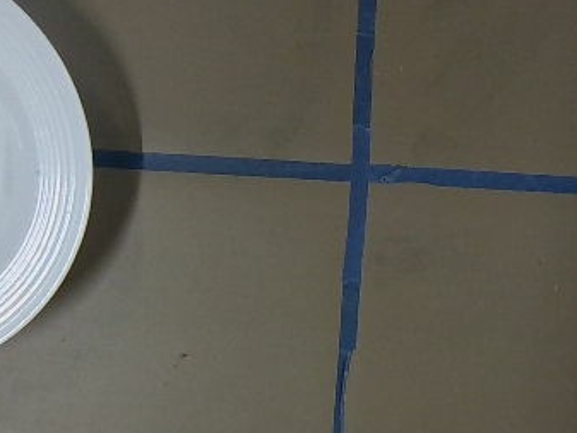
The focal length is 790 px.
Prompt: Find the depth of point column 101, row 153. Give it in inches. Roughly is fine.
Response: Looks like 18 inches.

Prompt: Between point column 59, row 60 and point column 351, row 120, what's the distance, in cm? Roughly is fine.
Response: I get 16 centimetres.

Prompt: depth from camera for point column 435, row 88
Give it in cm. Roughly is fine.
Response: 44 centimetres from the camera.

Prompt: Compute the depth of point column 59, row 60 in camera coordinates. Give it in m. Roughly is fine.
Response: That's 0.43 metres.

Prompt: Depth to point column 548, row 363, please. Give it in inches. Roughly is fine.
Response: Looks like 18 inches.

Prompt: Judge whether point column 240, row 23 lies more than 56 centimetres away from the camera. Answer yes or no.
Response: no

